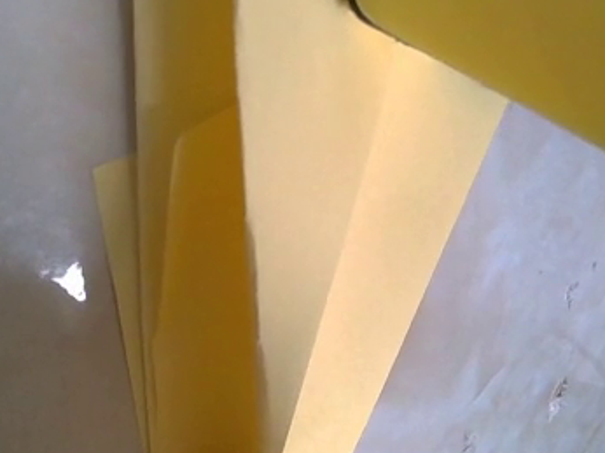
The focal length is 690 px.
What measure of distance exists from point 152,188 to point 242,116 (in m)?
0.012

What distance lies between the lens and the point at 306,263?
0.290ft

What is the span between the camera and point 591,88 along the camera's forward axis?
59 mm

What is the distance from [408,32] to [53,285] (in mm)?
42

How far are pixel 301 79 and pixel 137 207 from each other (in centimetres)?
2.2

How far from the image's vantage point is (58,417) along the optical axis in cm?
7.0

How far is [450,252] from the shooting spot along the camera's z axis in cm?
13.0

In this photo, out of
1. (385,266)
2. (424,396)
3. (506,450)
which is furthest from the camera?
(506,450)

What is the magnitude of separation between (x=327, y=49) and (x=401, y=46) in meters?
0.016

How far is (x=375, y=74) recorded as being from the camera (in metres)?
0.086

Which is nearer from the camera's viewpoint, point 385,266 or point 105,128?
point 105,128

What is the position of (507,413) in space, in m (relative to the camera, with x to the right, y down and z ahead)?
(0.054, 0.049, 0.182)

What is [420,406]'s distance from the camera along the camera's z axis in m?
0.139

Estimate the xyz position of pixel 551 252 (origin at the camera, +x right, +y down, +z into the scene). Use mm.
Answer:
(61, 7, 173)

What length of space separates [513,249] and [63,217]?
11.2cm

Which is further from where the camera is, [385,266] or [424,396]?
[424,396]

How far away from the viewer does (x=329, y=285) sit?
0.096m

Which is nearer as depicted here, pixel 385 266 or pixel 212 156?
pixel 212 156

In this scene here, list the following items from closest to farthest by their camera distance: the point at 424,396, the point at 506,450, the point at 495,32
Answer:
the point at 495,32 → the point at 424,396 → the point at 506,450

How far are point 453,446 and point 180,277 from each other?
0.351ft

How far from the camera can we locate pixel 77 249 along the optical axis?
66 millimetres

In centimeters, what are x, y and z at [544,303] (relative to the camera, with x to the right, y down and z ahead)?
(6.2, 2.0, 17.9)

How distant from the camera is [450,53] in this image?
6.6cm
